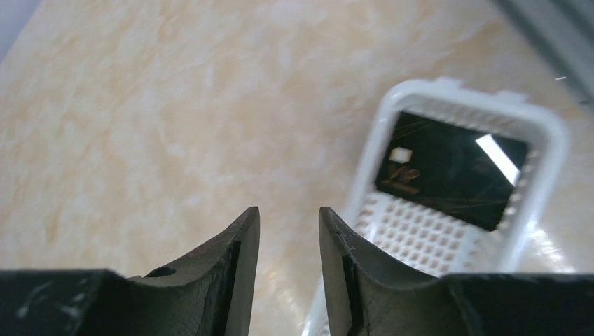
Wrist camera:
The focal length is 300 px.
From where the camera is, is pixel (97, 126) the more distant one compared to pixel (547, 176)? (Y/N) Y
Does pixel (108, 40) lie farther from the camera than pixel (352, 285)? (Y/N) Y
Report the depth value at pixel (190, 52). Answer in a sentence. Its depth is about 31.0 centimetres.
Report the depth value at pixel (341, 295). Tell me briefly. Depth: 8.1 centimetres.
